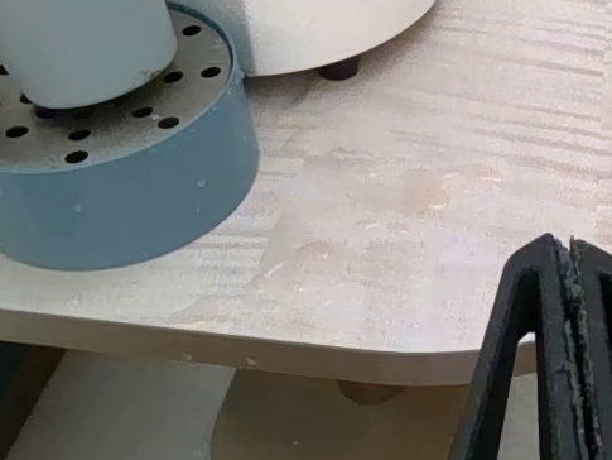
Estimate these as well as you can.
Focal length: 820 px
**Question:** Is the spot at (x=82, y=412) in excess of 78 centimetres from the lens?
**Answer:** yep

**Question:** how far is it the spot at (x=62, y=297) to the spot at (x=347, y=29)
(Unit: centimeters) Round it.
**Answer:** 18 centimetres

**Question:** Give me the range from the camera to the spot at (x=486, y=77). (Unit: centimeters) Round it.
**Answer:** 41 centimetres

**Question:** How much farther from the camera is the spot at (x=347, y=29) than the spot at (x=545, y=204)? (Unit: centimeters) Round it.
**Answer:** 6 centimetres

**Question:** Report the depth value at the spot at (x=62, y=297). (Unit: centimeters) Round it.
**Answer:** 33 centimetres

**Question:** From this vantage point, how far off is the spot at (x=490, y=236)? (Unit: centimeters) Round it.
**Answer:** 33 centimetres

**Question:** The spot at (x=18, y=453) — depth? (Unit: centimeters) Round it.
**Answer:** 117 centimetres

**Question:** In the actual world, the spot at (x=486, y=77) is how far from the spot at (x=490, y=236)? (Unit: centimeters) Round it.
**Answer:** 12 centimetres

